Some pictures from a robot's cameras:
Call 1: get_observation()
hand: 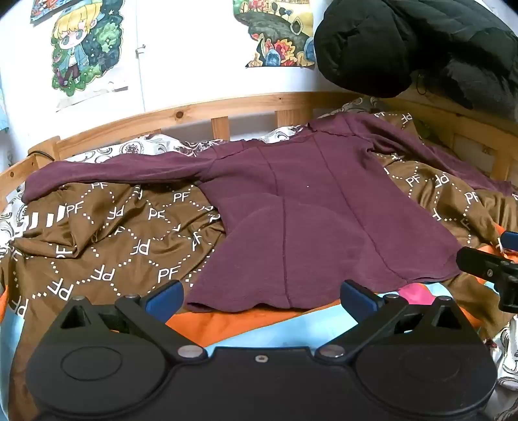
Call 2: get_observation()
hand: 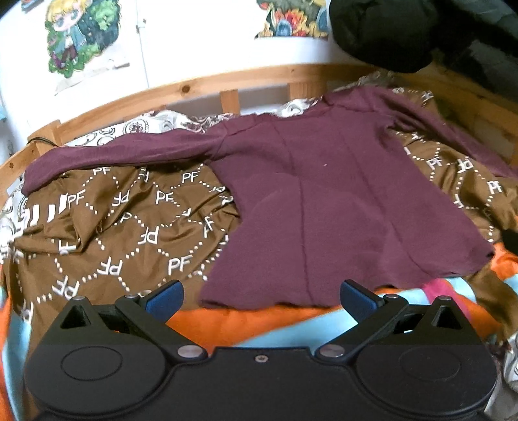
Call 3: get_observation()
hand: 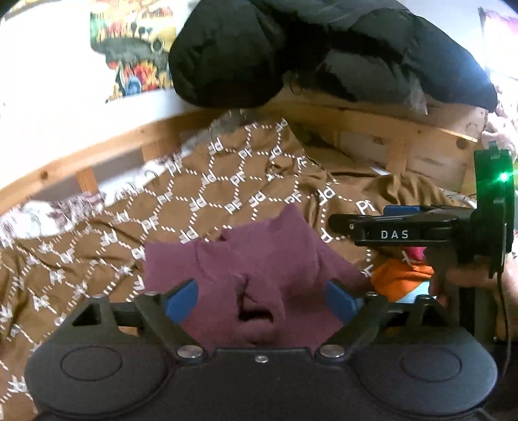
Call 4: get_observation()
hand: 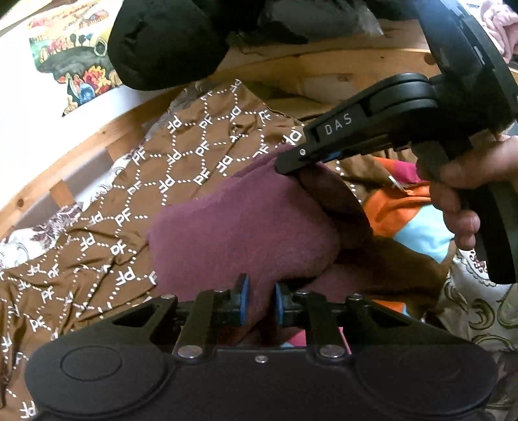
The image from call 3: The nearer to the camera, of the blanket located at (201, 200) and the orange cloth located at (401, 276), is the orange cloth.
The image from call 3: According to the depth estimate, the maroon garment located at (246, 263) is 13.4 inches from the camera.
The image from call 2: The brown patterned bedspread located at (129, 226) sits 12.4 inches from the camera.
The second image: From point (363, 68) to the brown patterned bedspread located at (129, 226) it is 28.8 inches.
